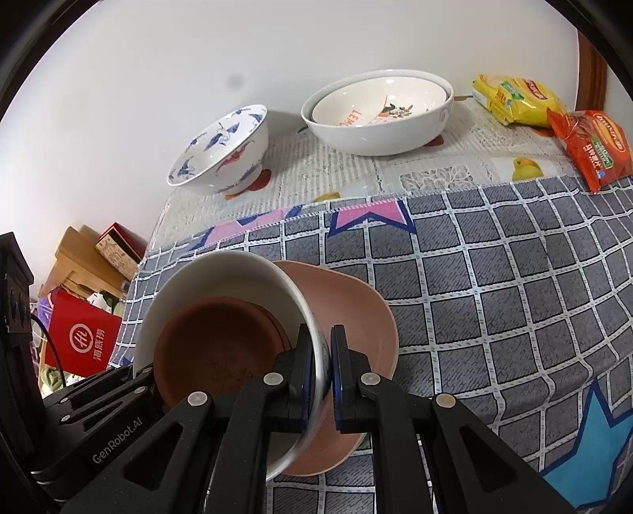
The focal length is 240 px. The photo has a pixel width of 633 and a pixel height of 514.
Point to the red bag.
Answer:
(82, 340)

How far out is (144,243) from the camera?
623 millimetres

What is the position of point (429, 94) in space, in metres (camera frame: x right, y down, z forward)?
(0.147, -0.238, 0.243)

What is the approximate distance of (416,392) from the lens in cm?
14.3

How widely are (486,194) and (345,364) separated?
0.715ft

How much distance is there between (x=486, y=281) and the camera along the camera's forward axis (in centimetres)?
16.3

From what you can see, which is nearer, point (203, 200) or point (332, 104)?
point (332, 104)

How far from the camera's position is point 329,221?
0.237 metres

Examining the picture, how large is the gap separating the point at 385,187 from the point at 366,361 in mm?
195

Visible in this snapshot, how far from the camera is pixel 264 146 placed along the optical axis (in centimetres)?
29.9

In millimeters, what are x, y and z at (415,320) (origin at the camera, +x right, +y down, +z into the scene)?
(71, 38, 172)

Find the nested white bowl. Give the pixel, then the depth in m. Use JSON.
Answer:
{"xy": [379, 106], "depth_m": 0.305}

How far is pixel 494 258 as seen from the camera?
16.8cm

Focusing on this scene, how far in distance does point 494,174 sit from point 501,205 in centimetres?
4.5

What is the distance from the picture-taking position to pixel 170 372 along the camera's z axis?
102mm

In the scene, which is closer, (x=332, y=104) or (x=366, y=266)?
(x=366, y=266)

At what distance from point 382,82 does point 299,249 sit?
0.972 ft

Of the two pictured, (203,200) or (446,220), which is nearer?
(446,220)

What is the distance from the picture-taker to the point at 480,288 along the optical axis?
16.2 centimetres
